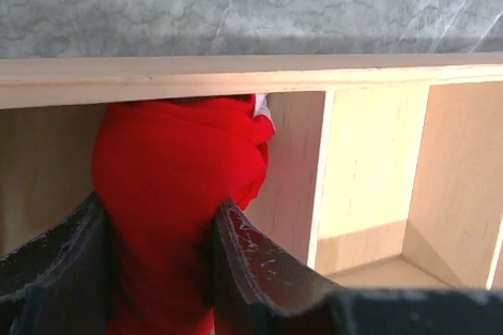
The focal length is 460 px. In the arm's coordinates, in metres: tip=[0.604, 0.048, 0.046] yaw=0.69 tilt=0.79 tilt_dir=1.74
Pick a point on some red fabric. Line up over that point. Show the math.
Red fabric: pixel (180, 152)
Spot straight below the gripper: (136, 174)
Offset right in the picture ~ -0.007 m (measured in the arm's xy plane; from this camera angle, the point appears right of the landing spot)
Offset up in the picture ~ 0.021 m
Picture right, in the arm's axes = (cos(yaw), sin(yaw)) = (cos(0.69), sin(0.69)) = (0.771, 0.637)
Picture up, in the arm's axes = (-sin(yaw), cos(yaw)) = (-0.637, 0.771)
Move = offset right * picture right + offset up * picture up = -0.007 * (0.771, 0.637) + 0.021 * (-0.637, 0.771) = (-0.019, 0.012) m
Target = tip + move = (0.604, 0.048) + (-0.019, 0.012) = (0.585, 0.060) m
Length of the move = sqrt((-0.019)**2 + 0.012**2) = 0.022 m
Lined up before moving (within 0.02 m)? 0.022 >= 0.02, so no
